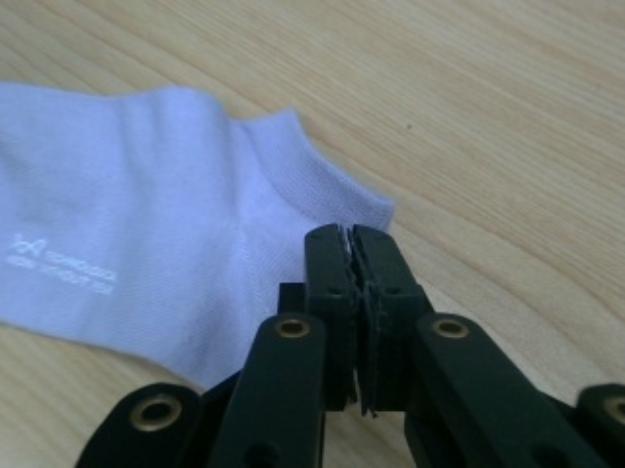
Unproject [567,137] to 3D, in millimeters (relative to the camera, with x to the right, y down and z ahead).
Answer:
(81, -31, 135)

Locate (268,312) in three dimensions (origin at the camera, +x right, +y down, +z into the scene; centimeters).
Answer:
(-1.0, 1.8, 9.6)

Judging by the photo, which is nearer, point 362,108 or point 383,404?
point 383,404

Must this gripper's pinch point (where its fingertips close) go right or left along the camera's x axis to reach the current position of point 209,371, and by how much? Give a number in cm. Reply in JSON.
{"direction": "left", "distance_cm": 3.0}

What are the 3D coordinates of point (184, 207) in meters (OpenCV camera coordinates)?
(-0.035, -0.007, 0.115)

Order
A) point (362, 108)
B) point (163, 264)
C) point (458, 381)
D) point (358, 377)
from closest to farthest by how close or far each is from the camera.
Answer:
point (458, 381), point (358, 377), point (163, 264), point (362, 108)

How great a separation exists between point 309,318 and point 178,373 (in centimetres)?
3.9

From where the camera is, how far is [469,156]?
13.5 cm

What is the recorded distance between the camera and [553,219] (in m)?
0.12

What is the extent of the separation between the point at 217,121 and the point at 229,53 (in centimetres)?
4.9

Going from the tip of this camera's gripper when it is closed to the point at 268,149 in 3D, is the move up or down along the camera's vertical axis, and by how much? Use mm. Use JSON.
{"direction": "up", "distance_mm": 32}

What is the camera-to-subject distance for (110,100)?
14.9 cm

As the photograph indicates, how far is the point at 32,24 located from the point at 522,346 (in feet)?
0.77

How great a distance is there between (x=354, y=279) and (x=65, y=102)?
123 mm

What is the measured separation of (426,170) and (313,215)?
0.04 meters

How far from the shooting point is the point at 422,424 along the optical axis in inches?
2.76

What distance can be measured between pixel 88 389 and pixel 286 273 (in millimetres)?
65

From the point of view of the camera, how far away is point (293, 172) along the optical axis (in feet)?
0.39

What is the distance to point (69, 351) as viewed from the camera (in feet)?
0.39

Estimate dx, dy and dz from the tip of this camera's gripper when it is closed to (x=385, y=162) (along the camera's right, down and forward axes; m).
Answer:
(0.016, -0.029, 0.025)

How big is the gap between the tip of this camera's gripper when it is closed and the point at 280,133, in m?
0.04

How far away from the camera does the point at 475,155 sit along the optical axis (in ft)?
0.44

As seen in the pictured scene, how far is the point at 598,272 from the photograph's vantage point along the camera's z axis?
115 millimetres

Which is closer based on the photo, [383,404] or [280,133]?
[383,404]

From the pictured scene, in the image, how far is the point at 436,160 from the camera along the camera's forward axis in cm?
13.6

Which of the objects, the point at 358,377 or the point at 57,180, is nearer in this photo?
the point at 358,377

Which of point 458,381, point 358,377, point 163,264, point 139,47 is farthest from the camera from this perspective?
point 139,47
